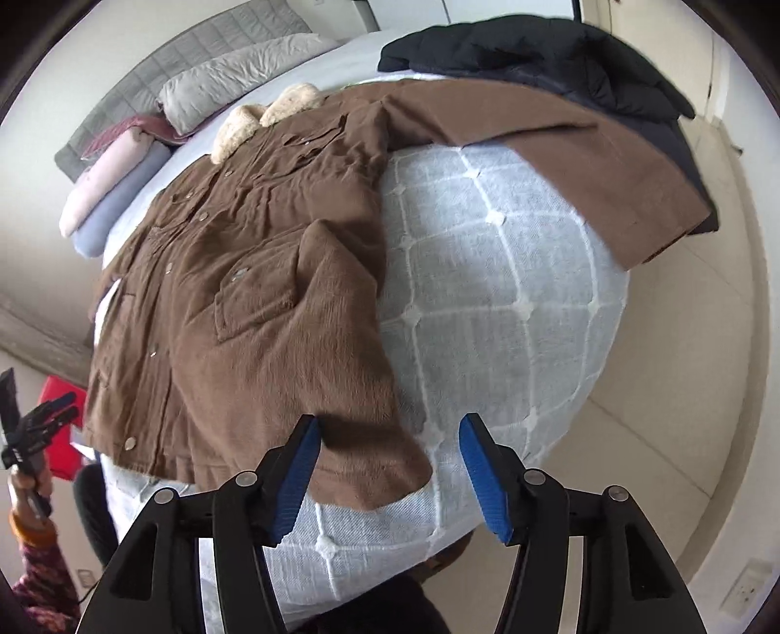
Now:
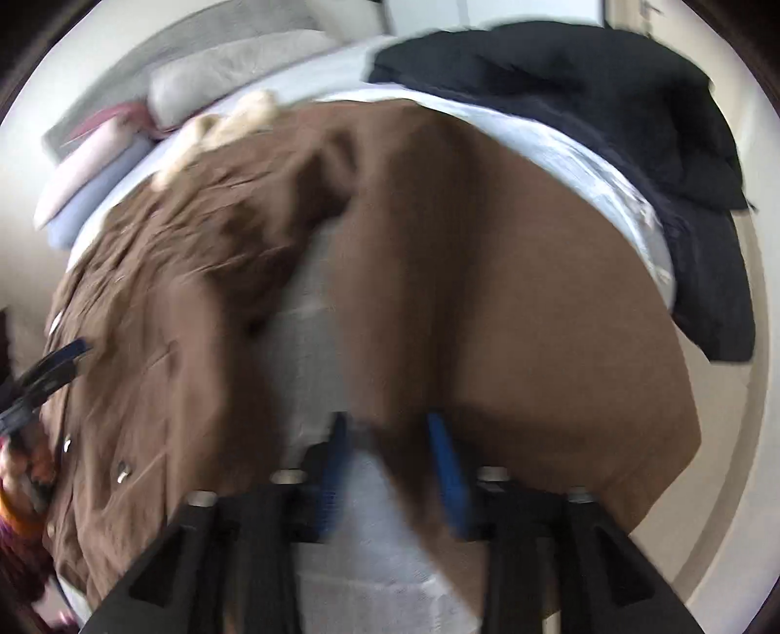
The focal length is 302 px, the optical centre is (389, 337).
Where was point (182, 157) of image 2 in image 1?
[234, 136]
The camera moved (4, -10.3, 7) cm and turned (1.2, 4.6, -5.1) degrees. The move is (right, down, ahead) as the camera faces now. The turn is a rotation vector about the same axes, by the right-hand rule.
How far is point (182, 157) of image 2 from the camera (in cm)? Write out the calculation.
Match in image 1: (234, 136)
Lens distortion: too large to triangulate
Estimated depth: about 32.7 cm
